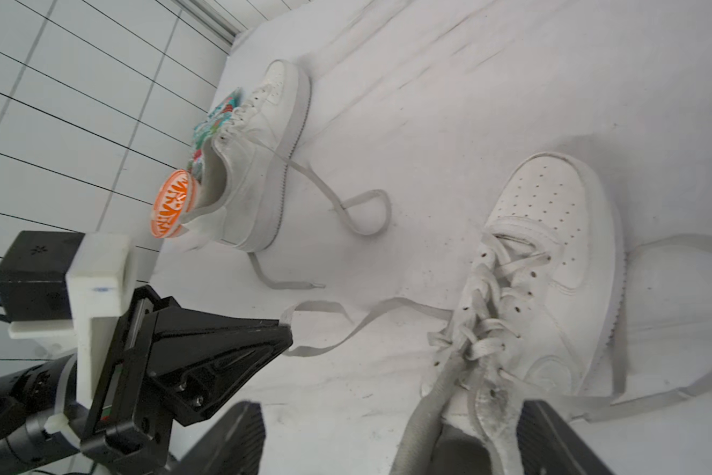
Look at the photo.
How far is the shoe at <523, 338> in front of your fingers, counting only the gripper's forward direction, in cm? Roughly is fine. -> 10
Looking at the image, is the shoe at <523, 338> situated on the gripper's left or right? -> right
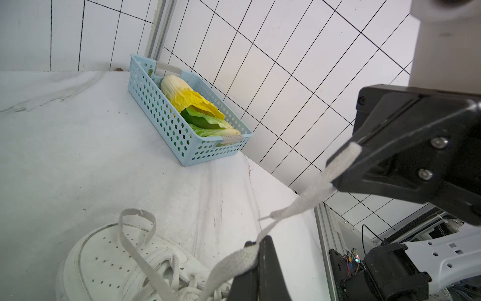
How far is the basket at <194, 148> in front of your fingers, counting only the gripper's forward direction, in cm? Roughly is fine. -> 23
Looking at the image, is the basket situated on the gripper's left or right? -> left
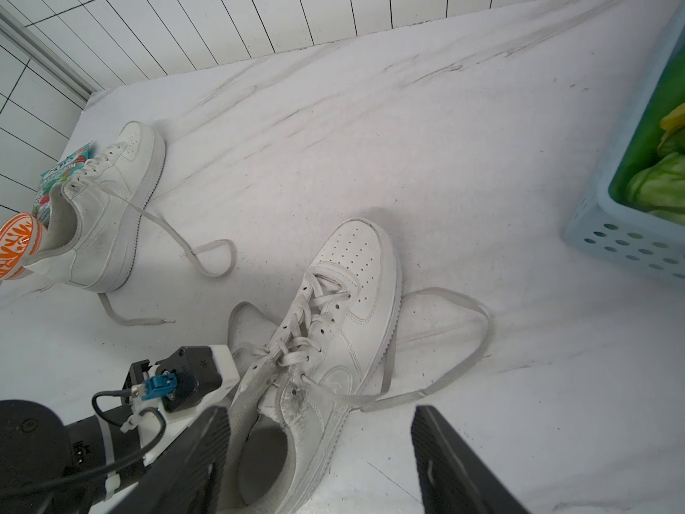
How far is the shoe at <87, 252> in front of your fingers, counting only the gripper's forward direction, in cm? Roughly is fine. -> 29
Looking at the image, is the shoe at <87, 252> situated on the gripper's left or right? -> left
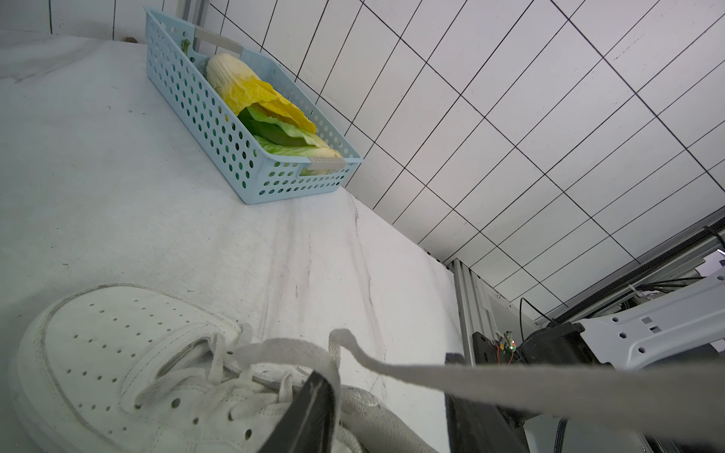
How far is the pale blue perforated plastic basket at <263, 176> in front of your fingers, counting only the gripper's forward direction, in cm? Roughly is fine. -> 23
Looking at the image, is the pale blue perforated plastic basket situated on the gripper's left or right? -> left
